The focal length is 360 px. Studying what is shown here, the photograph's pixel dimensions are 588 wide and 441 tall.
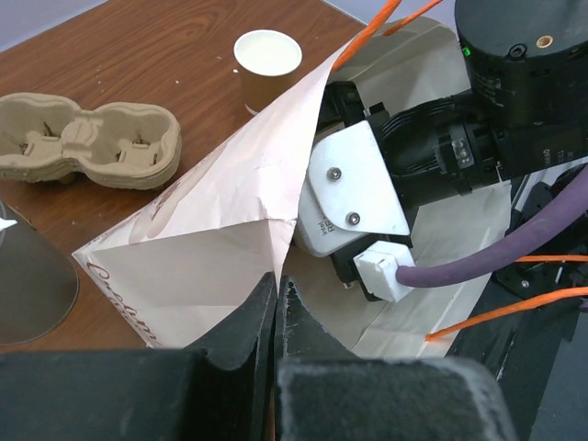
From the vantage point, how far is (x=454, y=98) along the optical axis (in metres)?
0.17

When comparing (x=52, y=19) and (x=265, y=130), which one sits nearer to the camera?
(x=265, y=130)

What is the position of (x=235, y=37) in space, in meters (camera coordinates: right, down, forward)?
(-0.111, -0.321, 0.613)

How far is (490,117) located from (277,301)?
0.12 m

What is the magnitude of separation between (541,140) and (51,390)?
19.0cm

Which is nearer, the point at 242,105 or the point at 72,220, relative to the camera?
the point at 72,220

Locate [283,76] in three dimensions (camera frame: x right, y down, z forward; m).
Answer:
(-0.021, -0.189, 0.459)

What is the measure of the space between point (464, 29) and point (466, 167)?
2.67 inches

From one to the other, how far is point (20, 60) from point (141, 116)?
265mm

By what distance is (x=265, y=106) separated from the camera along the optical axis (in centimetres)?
51.1

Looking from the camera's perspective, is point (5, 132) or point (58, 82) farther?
point (58, 82)

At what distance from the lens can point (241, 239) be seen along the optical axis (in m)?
0.15

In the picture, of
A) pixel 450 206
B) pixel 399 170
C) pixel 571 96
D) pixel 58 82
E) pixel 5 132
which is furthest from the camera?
pixel 58 82

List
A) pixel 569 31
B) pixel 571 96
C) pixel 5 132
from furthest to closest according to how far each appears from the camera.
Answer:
1. pixel 5 132
2. pixel 571 96
3. pixel 569 31

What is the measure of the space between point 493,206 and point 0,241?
14.33 inches

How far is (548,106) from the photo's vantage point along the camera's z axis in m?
0.14

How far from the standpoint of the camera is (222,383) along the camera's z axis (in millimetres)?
43

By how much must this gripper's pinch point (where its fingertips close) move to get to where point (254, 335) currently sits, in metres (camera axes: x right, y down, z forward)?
(-0.003, 0.002, -0.063)

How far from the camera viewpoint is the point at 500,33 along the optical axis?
0.12 m

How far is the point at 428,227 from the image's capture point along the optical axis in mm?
283

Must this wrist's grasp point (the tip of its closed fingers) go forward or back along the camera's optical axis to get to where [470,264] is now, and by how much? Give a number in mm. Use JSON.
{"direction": "back", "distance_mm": 30}

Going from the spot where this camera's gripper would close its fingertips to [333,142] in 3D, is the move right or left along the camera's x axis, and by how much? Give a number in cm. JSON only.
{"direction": "right", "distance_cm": 2.2}

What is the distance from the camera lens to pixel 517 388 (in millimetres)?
395

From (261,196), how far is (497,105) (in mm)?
103

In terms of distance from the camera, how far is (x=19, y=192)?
1.404ft

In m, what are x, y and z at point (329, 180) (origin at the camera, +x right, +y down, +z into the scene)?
(0.012, -0.017, 0.146)

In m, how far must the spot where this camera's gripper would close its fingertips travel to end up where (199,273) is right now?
0.05
